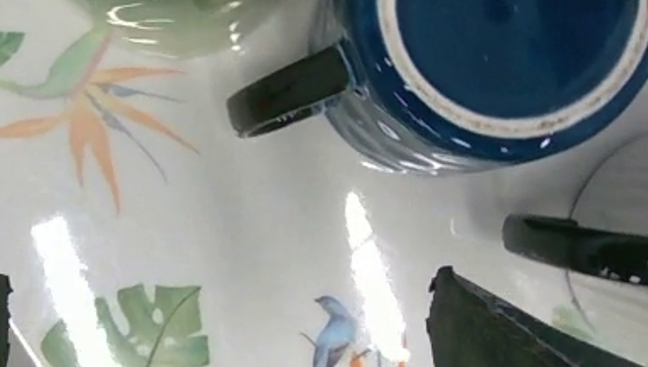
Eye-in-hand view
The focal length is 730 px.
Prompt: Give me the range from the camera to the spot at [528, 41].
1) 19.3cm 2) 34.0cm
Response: 1

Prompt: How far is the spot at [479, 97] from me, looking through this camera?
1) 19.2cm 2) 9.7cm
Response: 1

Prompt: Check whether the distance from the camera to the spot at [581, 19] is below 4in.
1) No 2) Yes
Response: 1

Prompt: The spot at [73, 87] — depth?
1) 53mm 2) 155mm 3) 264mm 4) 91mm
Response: 3

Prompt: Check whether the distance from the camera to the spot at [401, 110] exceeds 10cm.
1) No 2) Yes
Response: 2

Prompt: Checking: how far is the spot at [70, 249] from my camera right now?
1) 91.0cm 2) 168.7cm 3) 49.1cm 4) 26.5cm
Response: 4

